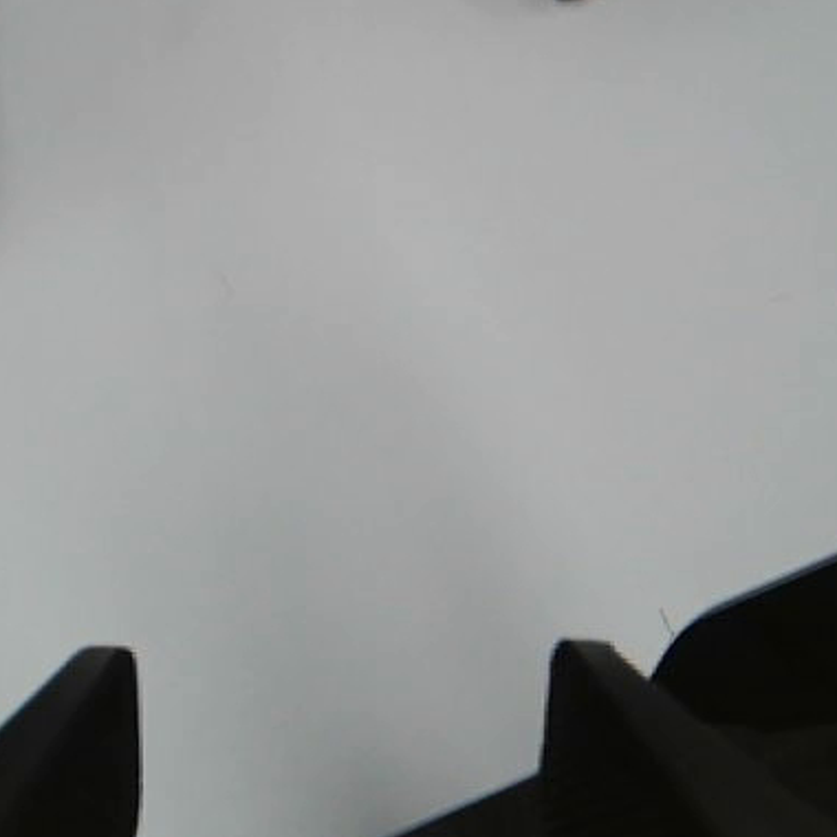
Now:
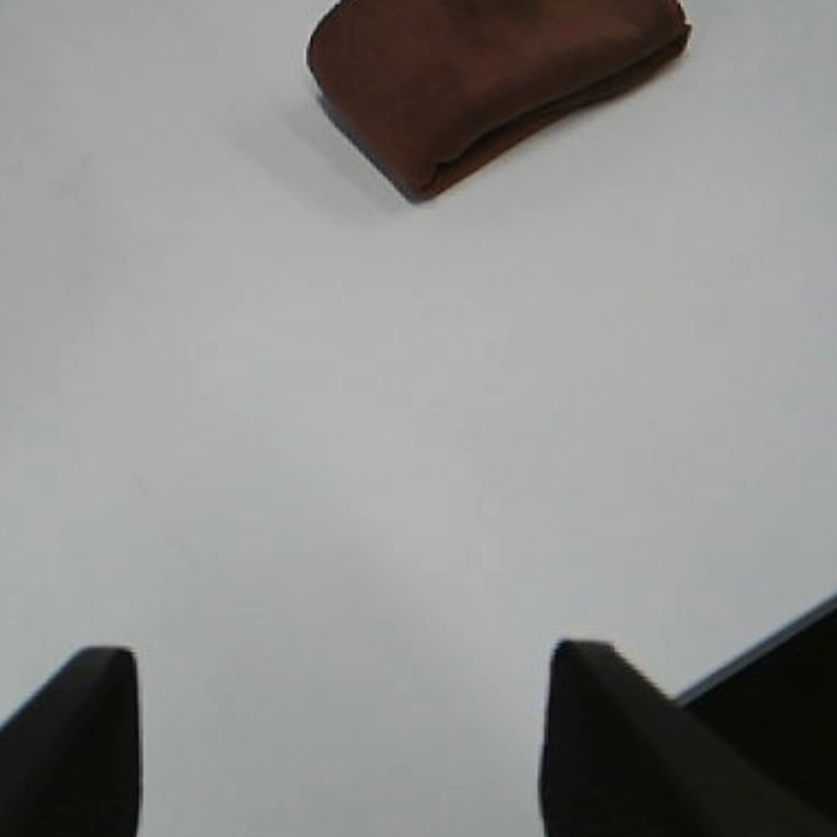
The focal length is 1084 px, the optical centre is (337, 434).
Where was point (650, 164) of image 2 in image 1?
out of view
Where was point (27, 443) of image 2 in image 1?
[112, 220]
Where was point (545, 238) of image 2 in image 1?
[702, 67]
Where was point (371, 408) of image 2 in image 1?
[482, 238]
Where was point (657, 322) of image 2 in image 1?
[810, 185]
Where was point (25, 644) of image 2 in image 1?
[97, 436]
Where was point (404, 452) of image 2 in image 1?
[511, 293]
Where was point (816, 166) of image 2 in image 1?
out of view
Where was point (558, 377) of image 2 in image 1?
[691, 233]
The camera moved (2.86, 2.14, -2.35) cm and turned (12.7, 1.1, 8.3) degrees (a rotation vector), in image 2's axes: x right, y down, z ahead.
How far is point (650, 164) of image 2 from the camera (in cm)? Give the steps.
In image 1: out of view, so can't triangulate
Depth ≈ 50.5 cm
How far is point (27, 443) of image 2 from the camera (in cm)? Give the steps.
In image 1: (112, 220)
Lens distortion: small
With the camera's turn undone = (112, 220) rotated by (-12.7, -1.1, -8.3) degrees = (83, 497)
Parallax in x = 83 - 27 = 56 px
Pixels from centre = 83 - 337 = -254 px
Depth = (focal length * move right - pixels from centre * move ahead) / parallax = (1084 * 2.86 - (-254) * (-2.35)) / 56 = (3100.24 - 596.9) / 56 = 2503.34 / 56 = 44.7 cm
